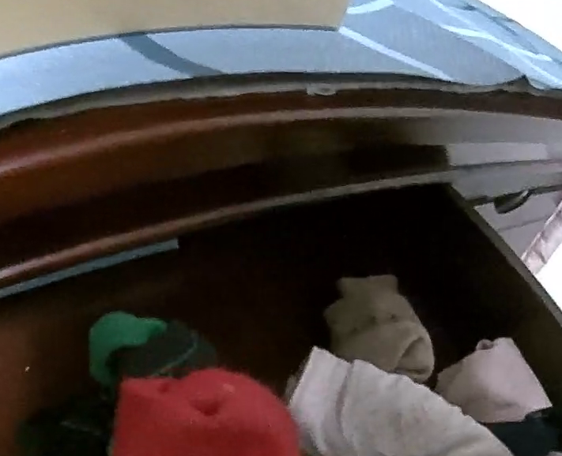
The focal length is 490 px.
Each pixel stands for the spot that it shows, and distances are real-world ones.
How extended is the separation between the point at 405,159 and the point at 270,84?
0.090m

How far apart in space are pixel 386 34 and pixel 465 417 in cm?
19.1

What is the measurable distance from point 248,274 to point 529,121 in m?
0.198

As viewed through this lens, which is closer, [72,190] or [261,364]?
[72,190]

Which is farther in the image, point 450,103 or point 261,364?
point 261,364

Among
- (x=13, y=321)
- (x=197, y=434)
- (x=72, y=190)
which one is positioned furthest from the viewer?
(x=13, y=321)

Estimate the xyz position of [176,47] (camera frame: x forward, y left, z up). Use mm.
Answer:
(168, 35, 68)

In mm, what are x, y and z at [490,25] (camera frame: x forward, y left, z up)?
(416, -206, 210)

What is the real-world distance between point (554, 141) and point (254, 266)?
21.9 cm

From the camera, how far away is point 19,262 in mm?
139

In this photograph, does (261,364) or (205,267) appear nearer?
(261,364)

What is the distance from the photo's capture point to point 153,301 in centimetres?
27.4

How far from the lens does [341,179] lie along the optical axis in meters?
0.208

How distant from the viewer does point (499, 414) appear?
0.213 metres

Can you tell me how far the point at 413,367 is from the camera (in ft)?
0.780

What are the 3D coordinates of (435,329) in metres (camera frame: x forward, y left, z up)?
(0.301, -0.102, -0.061)

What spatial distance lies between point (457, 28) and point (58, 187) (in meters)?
0.332

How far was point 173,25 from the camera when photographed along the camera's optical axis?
7.23 inches

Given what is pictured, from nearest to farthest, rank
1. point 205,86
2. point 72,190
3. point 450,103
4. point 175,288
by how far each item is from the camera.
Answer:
point 72,190, point 205,86, point 450,103, point 175,288

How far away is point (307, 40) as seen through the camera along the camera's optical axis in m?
0.202

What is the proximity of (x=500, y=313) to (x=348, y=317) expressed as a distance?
0.296ft

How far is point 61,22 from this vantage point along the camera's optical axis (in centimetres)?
15.3

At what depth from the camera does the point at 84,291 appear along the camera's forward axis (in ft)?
0.874
